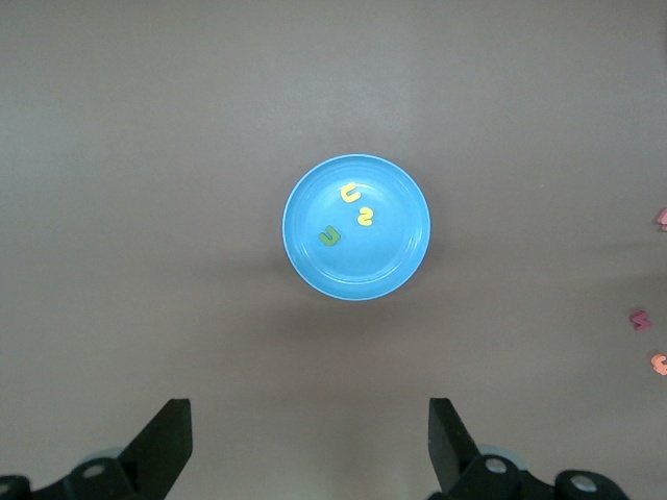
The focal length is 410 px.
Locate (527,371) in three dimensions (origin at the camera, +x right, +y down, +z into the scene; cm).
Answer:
(28.8, 17.6, 60.5)

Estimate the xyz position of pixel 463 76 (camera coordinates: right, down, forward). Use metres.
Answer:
(0.165, -0.232, 0.522)

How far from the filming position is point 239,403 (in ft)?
2.03

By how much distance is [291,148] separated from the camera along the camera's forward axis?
1.778 ft

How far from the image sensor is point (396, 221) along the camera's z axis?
553mm

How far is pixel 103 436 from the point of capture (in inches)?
24.74

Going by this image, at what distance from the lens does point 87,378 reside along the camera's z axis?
2.000ft

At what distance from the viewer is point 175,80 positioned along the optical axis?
52.5 cm

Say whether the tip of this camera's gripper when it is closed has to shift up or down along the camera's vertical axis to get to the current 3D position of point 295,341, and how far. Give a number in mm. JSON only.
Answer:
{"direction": "down", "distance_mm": 66}

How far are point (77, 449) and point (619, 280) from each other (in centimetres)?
86.1

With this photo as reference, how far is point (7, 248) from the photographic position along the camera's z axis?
1.873ft

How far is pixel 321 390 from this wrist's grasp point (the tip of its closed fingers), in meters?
0.47

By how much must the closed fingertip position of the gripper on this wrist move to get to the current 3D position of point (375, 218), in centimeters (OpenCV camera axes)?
(6.4, -11.2, 38.9)

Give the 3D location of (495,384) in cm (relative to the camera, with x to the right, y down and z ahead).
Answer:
(24.1, 19.8, 60.9)

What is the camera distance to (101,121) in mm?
535

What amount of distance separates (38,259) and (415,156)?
0.55m

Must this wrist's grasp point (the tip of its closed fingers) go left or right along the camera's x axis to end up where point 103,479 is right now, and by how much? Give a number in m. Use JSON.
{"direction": "left", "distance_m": 0.048}

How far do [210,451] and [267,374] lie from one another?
0.17 meters

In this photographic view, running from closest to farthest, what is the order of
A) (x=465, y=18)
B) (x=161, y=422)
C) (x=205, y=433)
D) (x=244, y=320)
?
(x=161, y=422)
(x=465, y=18)
(x=244, y=320)
(x=205, y=433)

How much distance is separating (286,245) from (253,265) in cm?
6.8

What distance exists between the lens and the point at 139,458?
4.48 inches

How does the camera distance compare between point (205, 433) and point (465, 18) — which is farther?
point (205, 433)

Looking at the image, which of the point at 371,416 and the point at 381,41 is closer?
the point at 381,41

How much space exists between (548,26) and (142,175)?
1.863 ft

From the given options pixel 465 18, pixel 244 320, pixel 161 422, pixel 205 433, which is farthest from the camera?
pixel 205 433

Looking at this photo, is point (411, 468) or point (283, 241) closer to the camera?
point (283, 241)

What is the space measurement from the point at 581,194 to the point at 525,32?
22.5 cm
